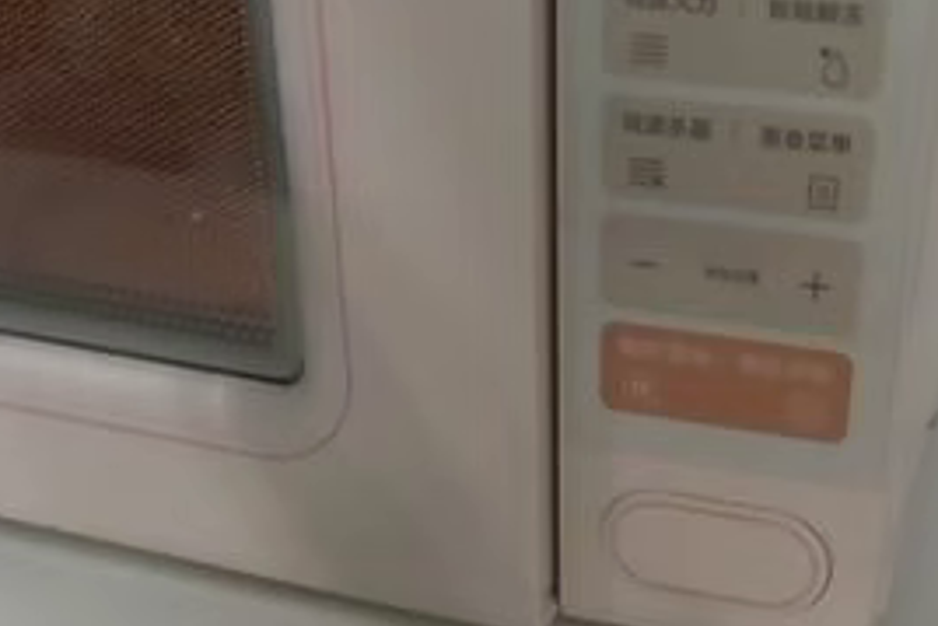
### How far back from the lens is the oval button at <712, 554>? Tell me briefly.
Looks like 34.2 cm.

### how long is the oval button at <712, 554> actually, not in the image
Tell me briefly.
About 5.6 cm.

